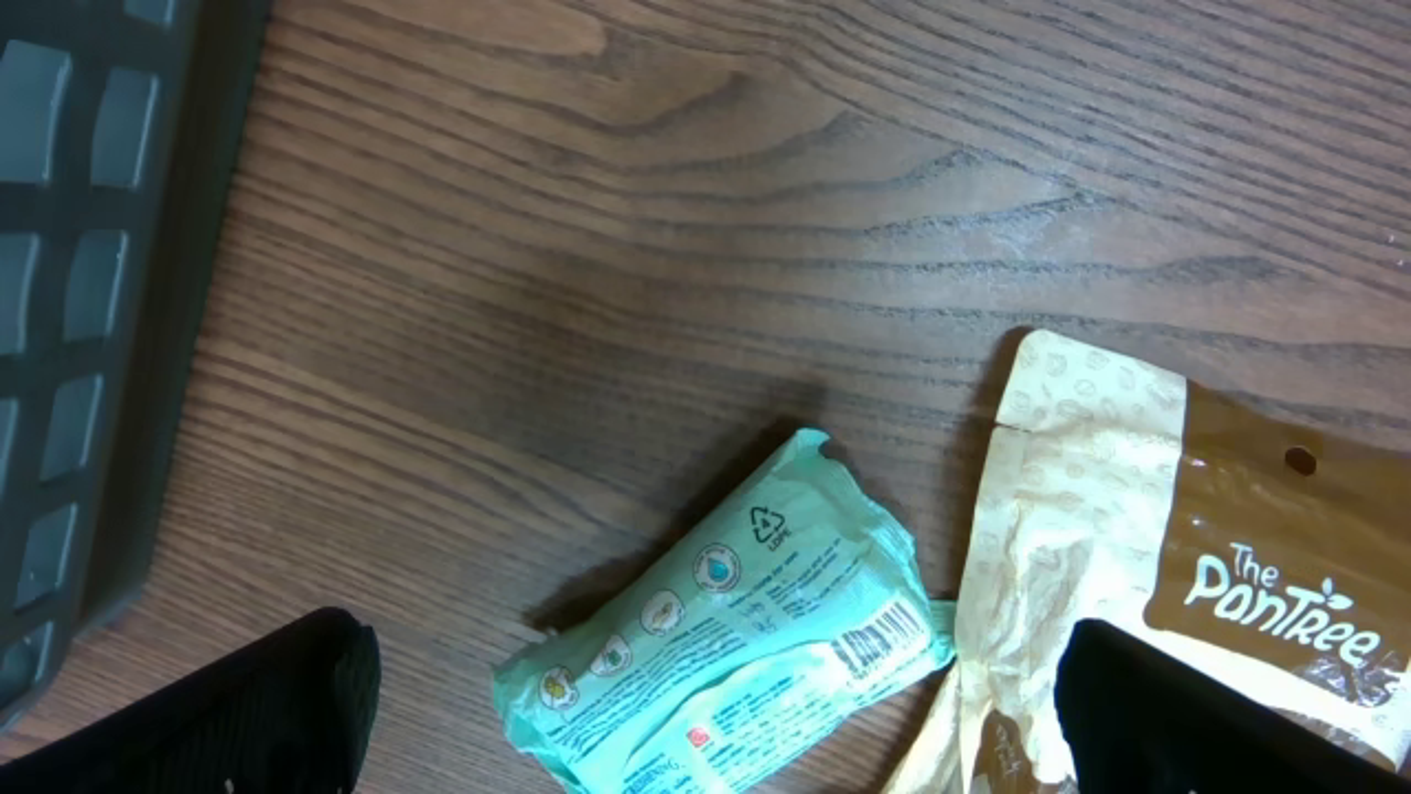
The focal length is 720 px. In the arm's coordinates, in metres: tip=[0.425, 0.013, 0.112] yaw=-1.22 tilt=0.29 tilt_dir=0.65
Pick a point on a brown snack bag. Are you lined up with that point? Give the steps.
Brown snack bag: at (1182, 519)
Going straight down, the gripper lands at: (741, 441)
Offset right in the picture ≈ 0.110 m
Offset up in the picture ≈ -0.008 m
Picture right, in the arm's axes = (cos(yaw), sin(yaw)) = (cos(-1.22), sin(-1.22)) = (0.344, -0.939)
Picture up, in the arm's axes = (-sin(yaw), cos(yaw)) = (0.939, 0.344)
Move = offset right × picture right + offset up × picture up = 0.110 × (0.344, -0.939) + (-0.008) × (0.939, 0.344) = (0.030, -0.106) m
Target = tip + move = (0.425, 0.013) + (0.030, -0.106) = (0.455, -0.093) m
Length of the move = √(0.030² + (-0.106)²) = 0.110 m
Lined up (within 0.02 m)? 0.110 ≥ 0.02, so no
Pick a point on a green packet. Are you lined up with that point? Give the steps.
Green packet: at (777, 625)
Going straight down, the gripper lands at: (741, 441)
Offset right in the picture ≈ 0.012 m
Offset up in the picture ≈ -0.045 m
Picture right, in the arm's axes = (cos(yaw), sin(yaw)) = (cos(-1.22), sin(-1.22)) = (0.344, -0.939)
Picture up, in the arm's axes = (-sin(yaw), cos(yaw)) = (0.939, 0.344)
Move = offset right × picture right + offset up × picture up = 0.012 × (0.344, -0.939) + (-0.045) × (0.939, 0.344) = (-0.038, -0.027) m
Target = tip + move = (0.425, 0.013) + (-0.038, -0.027) = (0.387, -0.014) m
Length of the move = √((-0.038)² + (-0.027)²) = 0.047 m
Lined up (within 0.02 m)? 0.047 ≥ 0.02, so no
